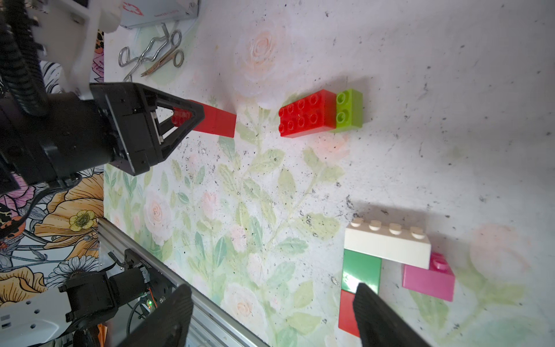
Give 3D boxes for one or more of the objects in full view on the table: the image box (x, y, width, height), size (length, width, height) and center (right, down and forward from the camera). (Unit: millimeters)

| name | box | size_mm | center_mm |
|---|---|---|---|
| green toy brick | [331, 89, 32, 43] | [32, 23, 32] | [69, -54, 194] |

